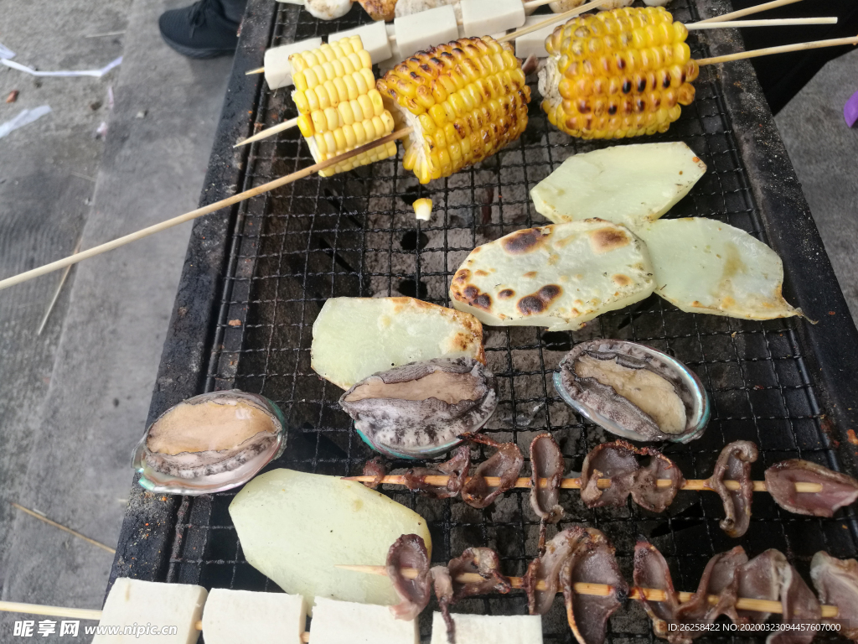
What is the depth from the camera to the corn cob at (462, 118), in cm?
29.6
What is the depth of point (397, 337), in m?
0.25
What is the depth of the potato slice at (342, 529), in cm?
21.8
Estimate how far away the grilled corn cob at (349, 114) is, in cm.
30.2
